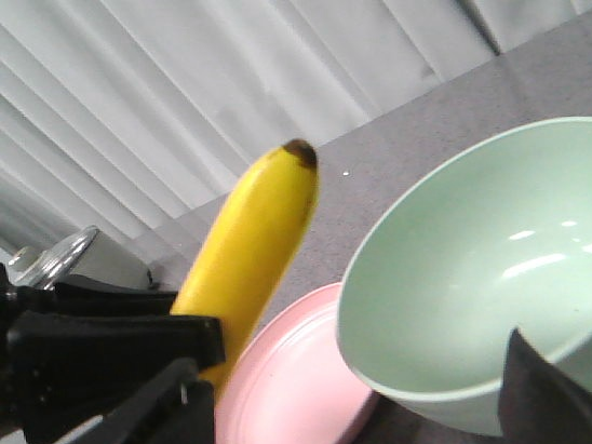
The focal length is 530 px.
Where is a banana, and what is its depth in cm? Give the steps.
Location: (251, 245)
Edges: (205, 241), (278, 280)
Apparent span = sqrt((278 - 205)^2 + (280 - 241)^2) = 83 px
Actual span ≈ 3.8 cm
Distance from the camera = focal length * actual span / apparent span = 530 * 3.8 / 83 = 24.3 cm
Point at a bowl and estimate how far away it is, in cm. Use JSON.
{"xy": [543, 232], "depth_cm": 36.6}
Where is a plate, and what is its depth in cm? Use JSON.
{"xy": [294, 405], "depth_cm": 45.4}
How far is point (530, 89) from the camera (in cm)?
59.0
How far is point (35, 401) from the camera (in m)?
0.21
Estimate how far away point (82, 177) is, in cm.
125.0
